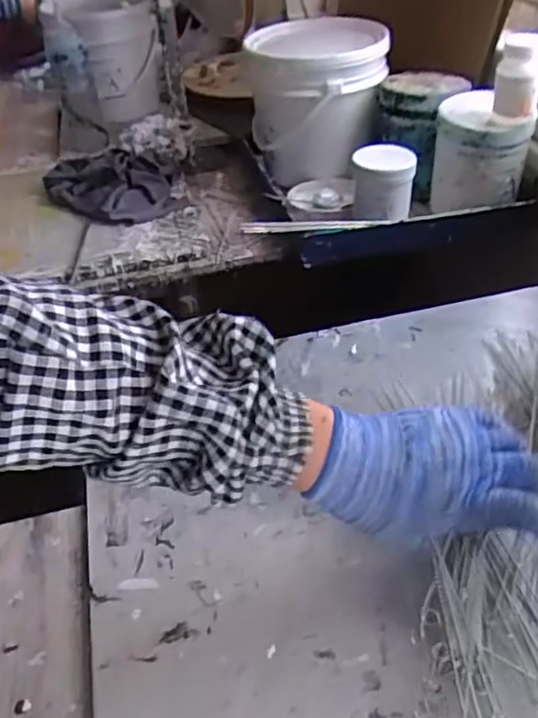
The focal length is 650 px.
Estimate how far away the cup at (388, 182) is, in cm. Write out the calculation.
Edge pixels: (384, 143), (384, 220)
True size ≈ 9.6 cm
Size in pixels = 220 - 143 = 77 px
Distance from the camera = focal length × true size / size in pixels = 650 × 9.6 / 77 = 81.0 cm
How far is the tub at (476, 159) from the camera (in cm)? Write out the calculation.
Edge pixels: (483, 89), (483, 206)
True size ≈ 15.3 cm
Size in pixels = 206 - 89 = 117 px
Distance from the camera = focal length × true size / size in pixels = 650 × 15.3 / 117 = 85.0 cm
